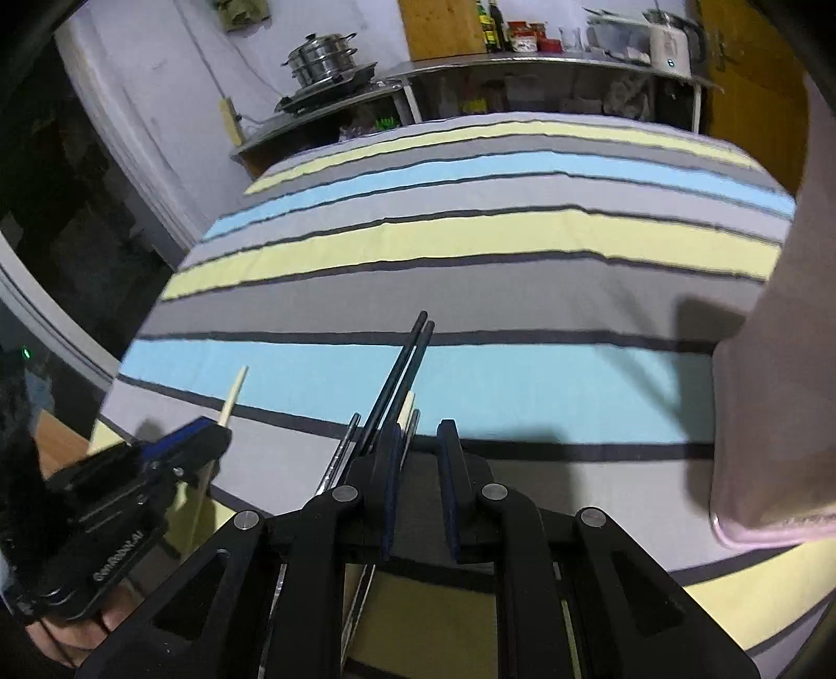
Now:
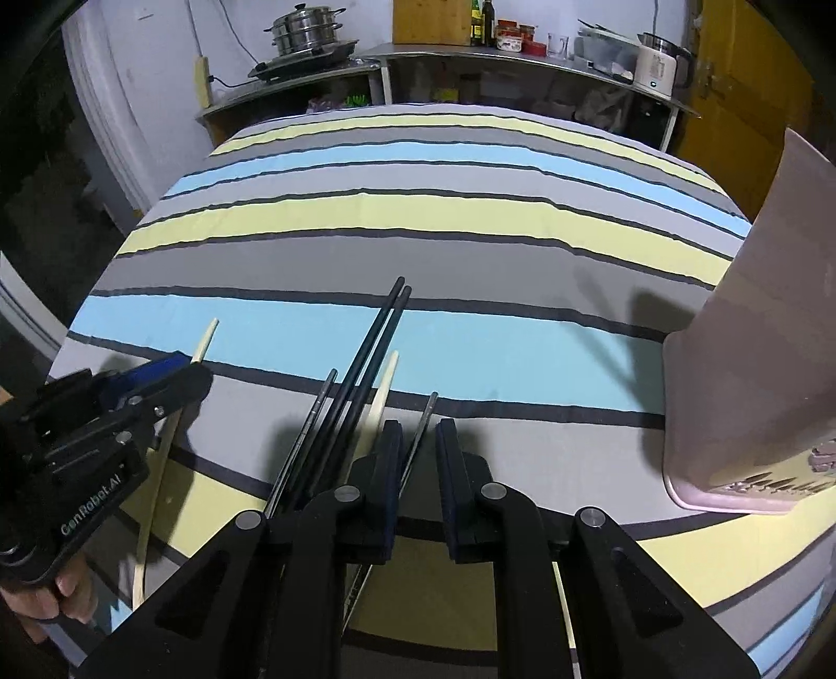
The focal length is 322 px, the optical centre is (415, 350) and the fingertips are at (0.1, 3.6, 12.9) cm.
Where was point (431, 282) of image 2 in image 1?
[455, 315]
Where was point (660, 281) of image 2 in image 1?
[705, 282]
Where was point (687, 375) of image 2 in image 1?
[737, 394]
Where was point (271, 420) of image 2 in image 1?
[298, 465]
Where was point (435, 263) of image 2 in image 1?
[460, 292]
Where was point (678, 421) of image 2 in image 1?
[729, 446]
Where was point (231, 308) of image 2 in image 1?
[262, 354]
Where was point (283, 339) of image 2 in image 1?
[310, 383]
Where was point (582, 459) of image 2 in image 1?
[616, 504]
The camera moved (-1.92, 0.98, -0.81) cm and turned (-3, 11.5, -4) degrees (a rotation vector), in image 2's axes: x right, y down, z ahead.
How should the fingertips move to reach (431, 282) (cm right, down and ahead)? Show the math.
Match in image 1: (455, 315)
Lens distortion: small
Without the rotation = (455, 315) rotated by (3, -11.5, 4) degrees = (393, 299)
Parallax in x = 393 - 431 = -38 px
Pixels from centre = 393 - 415 = -22 px
Depth = (focal length * move right - pixels from centre * move ahead) / parallax = (322 * (-1.92) - (-22) * (-0.81)) / (-38) = (-618.24 - 17.82) / (-38) = -636.06 / (-38) = 16.7 cm
Right of the camera = (x - centre x) * depth / focal length = (431 - 415) * 16.7 / 322 = 0.8 cm
Down from the camera = (y - centre y) * depth / focal length = (282 - 350) * 16.7 / 322 = -3.5 cm
From the fingertips = (right, down, depth) - fingertips = (0.8, -3.5, 16.7) - (0.1, 3.6, 12.9) = (0.7, -7.1, 3.8) cm
Would the fingertips close on that exact spot? no
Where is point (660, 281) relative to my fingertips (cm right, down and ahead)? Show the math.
Match in image 1: (705, 282)
Lens distortion: too large to triangulate
Depth: about 16.2 cm
Right of the camera: about 16.1 cm
Down from the camera: about -4.5 cm
From the fingertips = (right, down, depth) - fingertips = (16.1, -4.5, 16.2) - (0.1, 3.6, 12.9) = (16.0, -8.1, 3.3) cm
Would the fingertips close on that exact spot? no
